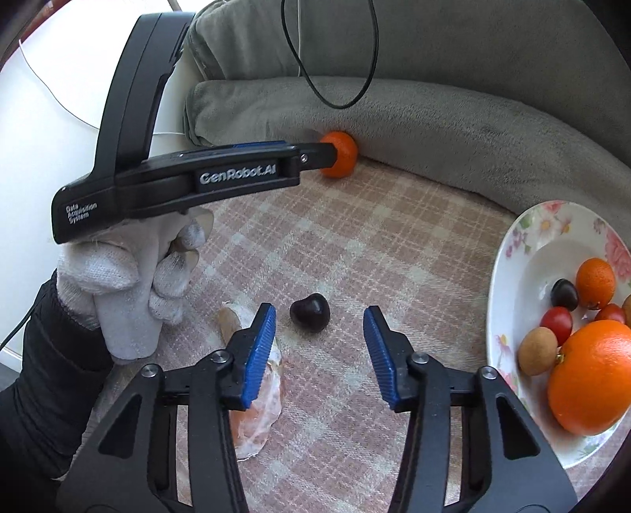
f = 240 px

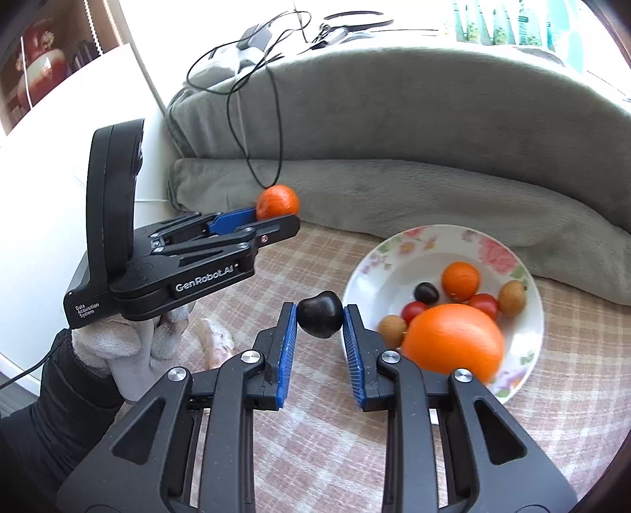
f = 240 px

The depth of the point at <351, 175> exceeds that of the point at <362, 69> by 7 cm.
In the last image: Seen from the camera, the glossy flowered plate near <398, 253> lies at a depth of 22 cm.
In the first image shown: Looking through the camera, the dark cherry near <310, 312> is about 14 cm away.
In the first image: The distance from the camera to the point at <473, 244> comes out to 15 cm.
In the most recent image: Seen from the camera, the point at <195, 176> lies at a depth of 40 cm.
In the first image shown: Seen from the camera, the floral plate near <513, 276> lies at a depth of 11 cm.
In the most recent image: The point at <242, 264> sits 13 cm from the camera.
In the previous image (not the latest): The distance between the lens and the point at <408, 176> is 20 cm.
